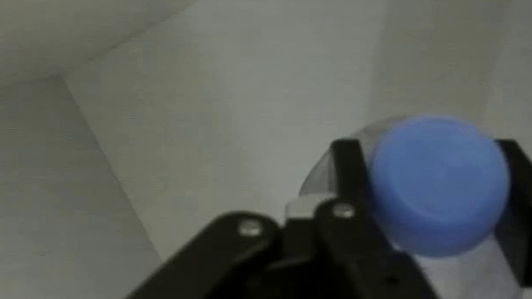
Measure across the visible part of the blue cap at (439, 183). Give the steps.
Physical span ≈ 3.3 cm
Edge pixels: (439, 116), (439, 256)
Span in pixels = 256 − 116 = 140 px
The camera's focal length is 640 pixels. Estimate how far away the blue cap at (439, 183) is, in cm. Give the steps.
Distance = focal length × physical span ÷ span in pixels = 640 × 3.3 ÷ 140 = 15.1 cm
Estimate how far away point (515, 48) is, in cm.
45.7
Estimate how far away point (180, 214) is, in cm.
50.3
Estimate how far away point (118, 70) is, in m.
0.491
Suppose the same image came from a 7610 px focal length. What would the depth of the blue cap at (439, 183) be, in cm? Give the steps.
Distance = focal length × physical span ÷ span in pixels = 7610 × 3.3 ÷ 140 = 179.4 cm
